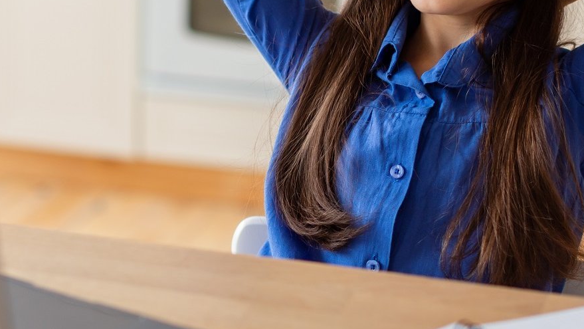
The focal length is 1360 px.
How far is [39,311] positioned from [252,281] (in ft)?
0.59

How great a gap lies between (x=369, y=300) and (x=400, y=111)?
1.24ft

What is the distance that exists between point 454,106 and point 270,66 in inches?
10.2

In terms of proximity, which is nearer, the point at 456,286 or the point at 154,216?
the point at 456,286

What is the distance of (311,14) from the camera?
5.01 feet

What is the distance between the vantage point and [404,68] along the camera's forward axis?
4.66 feet

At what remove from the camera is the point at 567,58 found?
1396 millimetres

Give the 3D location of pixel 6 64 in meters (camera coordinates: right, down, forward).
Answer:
(-0.68, -0.24, 3.20)

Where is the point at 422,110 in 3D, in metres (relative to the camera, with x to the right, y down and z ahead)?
(0.13, -0.05, 1.37)

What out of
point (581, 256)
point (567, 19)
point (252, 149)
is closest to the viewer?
point (581, 256)

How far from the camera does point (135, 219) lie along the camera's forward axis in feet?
10.2

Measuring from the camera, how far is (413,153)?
4.44 feet

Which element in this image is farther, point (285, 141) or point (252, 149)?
point (252, 149)

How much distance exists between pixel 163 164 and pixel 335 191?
1.89 m

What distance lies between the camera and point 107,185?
332 cm

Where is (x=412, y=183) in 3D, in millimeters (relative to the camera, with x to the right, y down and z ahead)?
(119, 19, 1358)

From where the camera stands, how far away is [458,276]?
4.41ft

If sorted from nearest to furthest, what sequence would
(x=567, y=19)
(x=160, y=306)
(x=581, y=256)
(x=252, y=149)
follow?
(x=160, y=306), (x=581, y=256), (x=567, y=19), (x=252, y=149)

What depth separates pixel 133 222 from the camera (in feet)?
10.1

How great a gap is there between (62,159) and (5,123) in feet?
0.54

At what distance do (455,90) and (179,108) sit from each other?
5.91 feet

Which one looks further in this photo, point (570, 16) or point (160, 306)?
point (570, 16)

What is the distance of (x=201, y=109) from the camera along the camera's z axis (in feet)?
10.2
